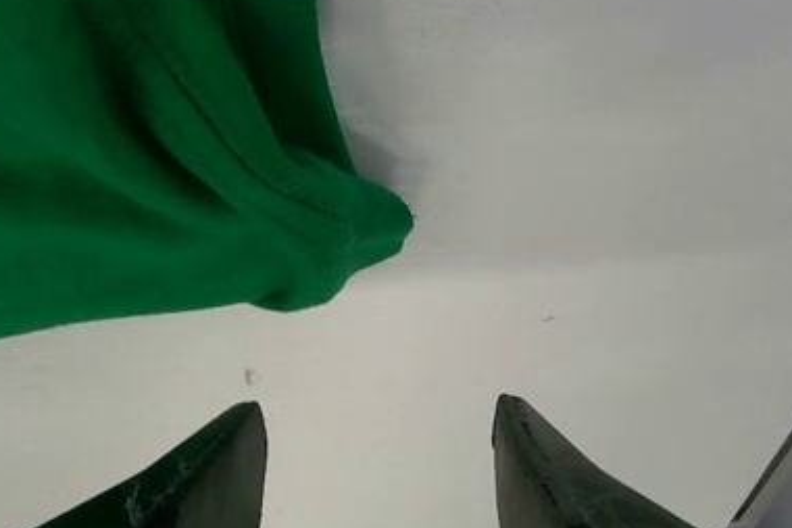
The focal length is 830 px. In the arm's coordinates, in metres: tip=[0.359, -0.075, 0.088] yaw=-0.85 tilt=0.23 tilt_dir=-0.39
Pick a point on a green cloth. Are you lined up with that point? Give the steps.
Green cloth: at (36, 105)
Where the gripper would land: (345, 273)
Error right in the picture ≈ -0.047 m
Error up in the picture ≈ 0.053 m
Picture right, in the arm's axes = (cos(yaw), sin(yaw)) = (cos(-0.85), sin(-0.85)) = (0.660, -0.751)
Picture up, in the arm's axes = (-sin(yaw), cos(yaw)) = (0.751, 0.660)
Move = error right * picture right + error up * picture up = -0.047 * (0.660, -0.751) + 0.053 * (0.751, 0.660) = (0.009, 0.070) m
New position = tip + move = (0.359, -0.075) + (0.009, 0.070) = (0.368, -0.005) m
Length of the move = sqrt(0.009^2 + 0.070^2) = 0.071 m
Lined up (within 0.02 m)? 0.071 >= 0.02, so no
